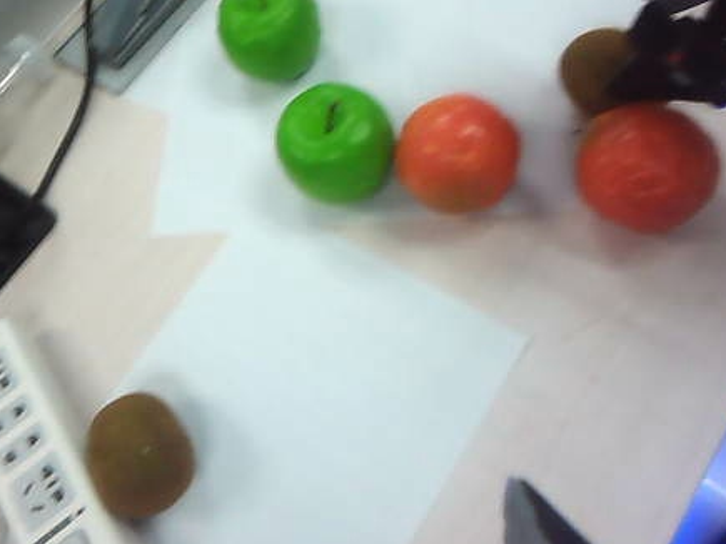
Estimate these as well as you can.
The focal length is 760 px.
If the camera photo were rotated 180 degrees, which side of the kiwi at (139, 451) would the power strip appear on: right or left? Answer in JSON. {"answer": "right"}
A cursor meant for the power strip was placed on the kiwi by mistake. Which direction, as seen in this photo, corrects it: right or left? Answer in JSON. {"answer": "left"}
